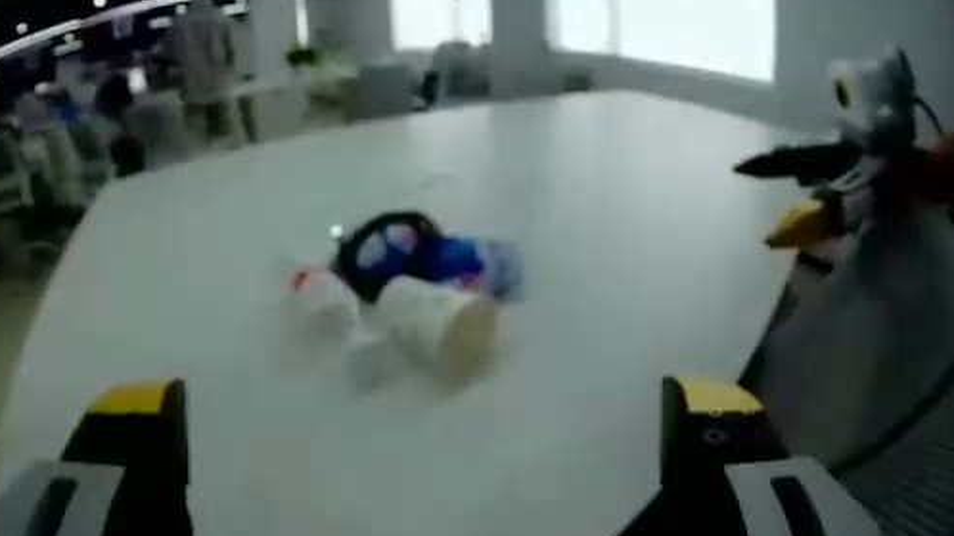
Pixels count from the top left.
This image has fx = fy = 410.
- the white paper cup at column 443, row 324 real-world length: 3.8 inches
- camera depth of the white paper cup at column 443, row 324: 11.3 inches
